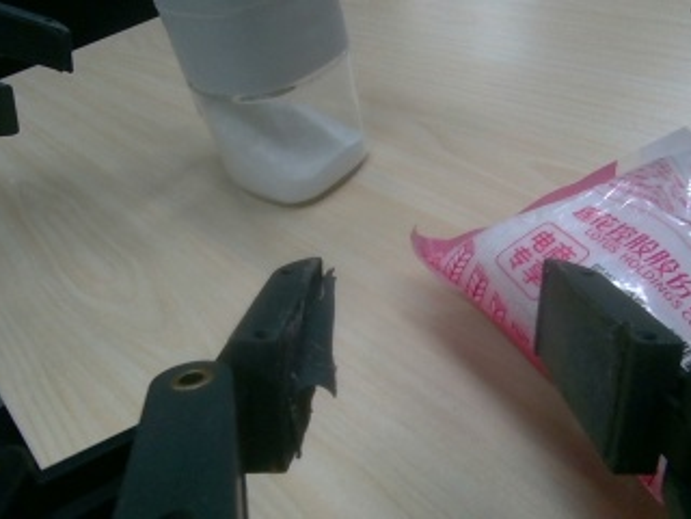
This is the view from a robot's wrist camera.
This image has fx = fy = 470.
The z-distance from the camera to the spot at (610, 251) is 5.5 inches.
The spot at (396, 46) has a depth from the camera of 15.7 inches.
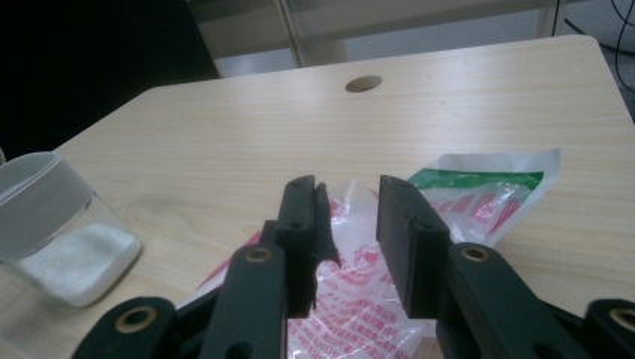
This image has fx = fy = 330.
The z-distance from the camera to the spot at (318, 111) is 16.1 inches.
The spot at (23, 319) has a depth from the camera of 10.5 inches.
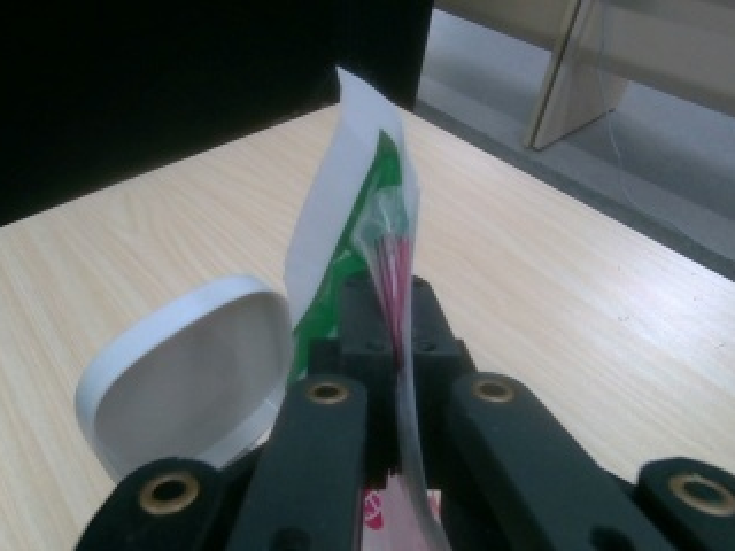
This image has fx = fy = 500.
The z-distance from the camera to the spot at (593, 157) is 69.4 inches.
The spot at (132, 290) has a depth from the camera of 14.9 inches.
